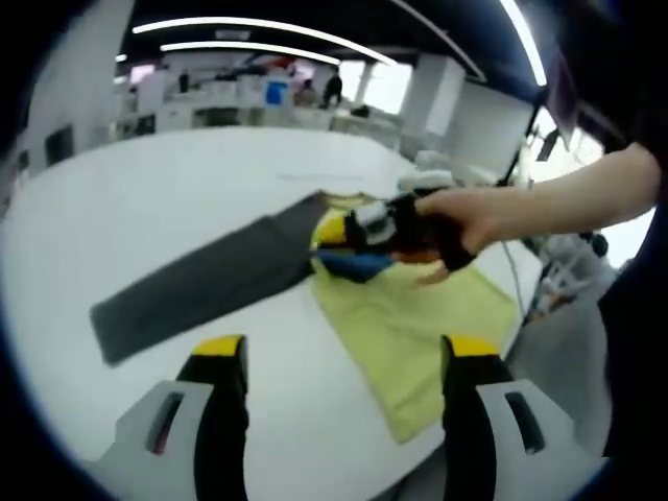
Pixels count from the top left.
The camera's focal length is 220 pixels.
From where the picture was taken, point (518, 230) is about 17.1 centimetres away.
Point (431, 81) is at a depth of 316.2 centimetres.
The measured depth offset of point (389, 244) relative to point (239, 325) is 4.4 centimetres.
